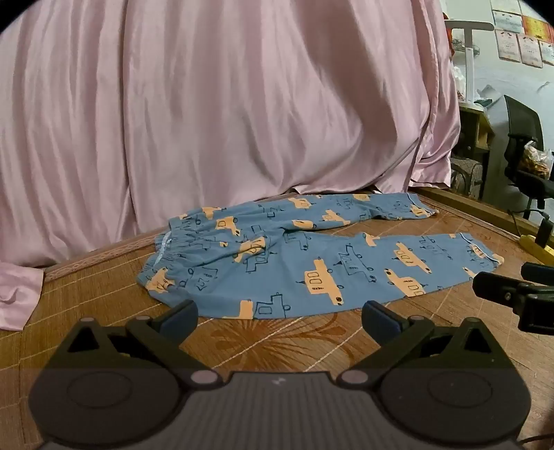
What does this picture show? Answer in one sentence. A black gripper faces a blue patterned garment laid out on a brown woven surface in front of a pink drape.
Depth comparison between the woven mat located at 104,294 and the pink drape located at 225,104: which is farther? In this photo, of the woven mat located at 104,294 and the pink drape located at 225,104, the more distant one is the pink drape.
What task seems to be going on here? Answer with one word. Folding
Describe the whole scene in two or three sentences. A blue garment with a yellow-orange and dark printed pattern, which looks like a pair of pants, lies spread out on a brown woven surface. A pale pink drape hangs behind it, and the black jaws of a gripper show at the bottom of the view. In the background on the right are a black office chair, a desk and papers on the wall.
